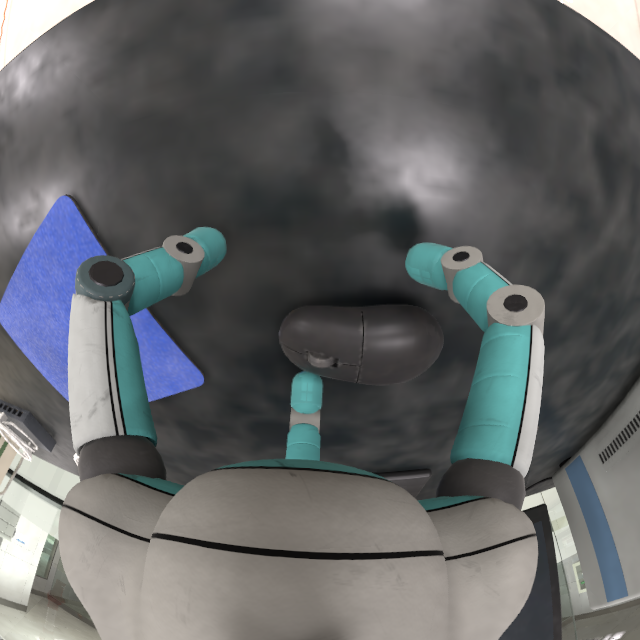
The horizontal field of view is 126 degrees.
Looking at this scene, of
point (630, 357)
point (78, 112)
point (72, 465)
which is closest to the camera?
point (78, 112)

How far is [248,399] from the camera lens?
255mm

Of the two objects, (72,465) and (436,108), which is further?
(72,465)

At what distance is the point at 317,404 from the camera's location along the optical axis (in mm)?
191

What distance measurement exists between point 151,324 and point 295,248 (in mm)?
131

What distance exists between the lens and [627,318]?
19.2 cm

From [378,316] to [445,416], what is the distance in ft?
0.56

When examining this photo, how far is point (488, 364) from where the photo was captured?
0.241ft

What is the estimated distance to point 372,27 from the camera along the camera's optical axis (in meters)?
0.09

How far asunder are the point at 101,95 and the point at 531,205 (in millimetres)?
287

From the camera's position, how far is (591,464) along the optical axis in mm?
300

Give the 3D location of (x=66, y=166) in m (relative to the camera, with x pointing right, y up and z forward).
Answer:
(-0.180, 0.109, 0.130)

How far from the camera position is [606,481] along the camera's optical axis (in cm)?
25.3

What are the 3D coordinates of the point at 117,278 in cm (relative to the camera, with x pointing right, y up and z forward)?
(-6.6, 1.4, 7.9)

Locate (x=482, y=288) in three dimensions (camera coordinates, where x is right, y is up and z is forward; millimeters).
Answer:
(61, 12, 97)

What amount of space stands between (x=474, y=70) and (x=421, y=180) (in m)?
0.08

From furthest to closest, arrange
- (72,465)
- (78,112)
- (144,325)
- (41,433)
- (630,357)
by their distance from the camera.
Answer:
(72,465), (41,433), (630,357), (144,325), (78,112)

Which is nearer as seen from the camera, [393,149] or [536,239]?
[393,149]

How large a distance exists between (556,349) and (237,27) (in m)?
0.35

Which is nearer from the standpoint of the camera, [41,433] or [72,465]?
[41,433]

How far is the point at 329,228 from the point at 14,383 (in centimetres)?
57.0

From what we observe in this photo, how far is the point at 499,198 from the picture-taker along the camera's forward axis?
5.75 inches

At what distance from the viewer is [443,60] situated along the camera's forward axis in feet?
0.34
